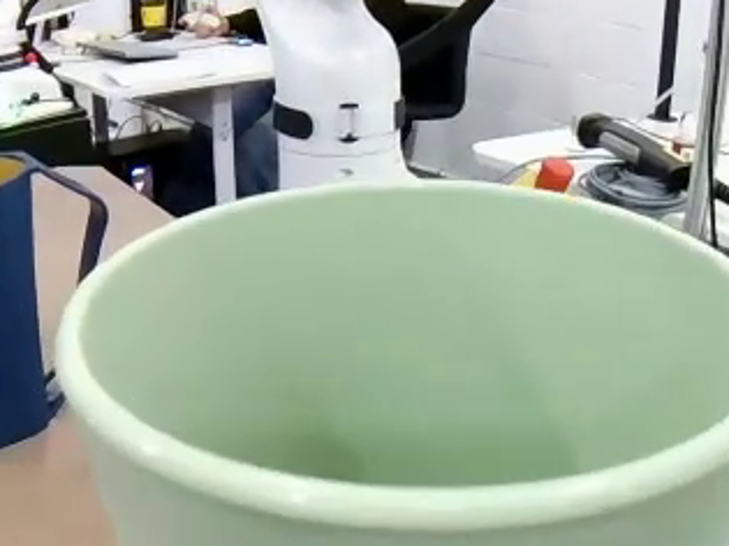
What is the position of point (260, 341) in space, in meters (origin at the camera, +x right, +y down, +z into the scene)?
(-0.016, 0.010, 0.125)

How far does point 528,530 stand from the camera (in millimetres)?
62

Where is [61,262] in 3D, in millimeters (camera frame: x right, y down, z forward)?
(-208, -10, 551)

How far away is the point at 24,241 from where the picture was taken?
1.073 feet

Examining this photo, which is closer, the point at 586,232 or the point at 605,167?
the point at 586,232

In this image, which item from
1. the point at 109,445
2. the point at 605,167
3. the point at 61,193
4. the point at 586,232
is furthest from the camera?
the point at 605,167

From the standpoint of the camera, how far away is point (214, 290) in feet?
0.387

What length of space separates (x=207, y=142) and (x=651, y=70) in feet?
4.728

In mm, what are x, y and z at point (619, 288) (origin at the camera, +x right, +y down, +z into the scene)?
(36, 2, 116)

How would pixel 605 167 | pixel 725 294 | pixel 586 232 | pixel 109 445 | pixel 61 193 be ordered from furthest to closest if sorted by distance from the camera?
pixel 605 167 → pixel 61 193 → pixel 586 232 → pixel 725 294 → pixel 109 445

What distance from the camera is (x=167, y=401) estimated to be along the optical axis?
4.39 inches

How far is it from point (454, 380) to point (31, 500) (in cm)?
24.6

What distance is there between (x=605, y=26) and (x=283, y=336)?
9.380 ft

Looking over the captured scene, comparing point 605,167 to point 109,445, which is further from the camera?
point 605,167

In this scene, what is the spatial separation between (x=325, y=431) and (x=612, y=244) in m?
0.054

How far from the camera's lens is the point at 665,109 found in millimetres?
1357

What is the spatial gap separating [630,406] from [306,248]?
0.053 meters

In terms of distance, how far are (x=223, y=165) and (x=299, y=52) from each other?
1.273 m

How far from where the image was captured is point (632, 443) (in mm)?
117

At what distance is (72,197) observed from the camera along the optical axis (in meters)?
0.687

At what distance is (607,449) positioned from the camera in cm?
12.1

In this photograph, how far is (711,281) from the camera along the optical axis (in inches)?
3.99

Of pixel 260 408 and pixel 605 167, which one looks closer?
pixel 260 408
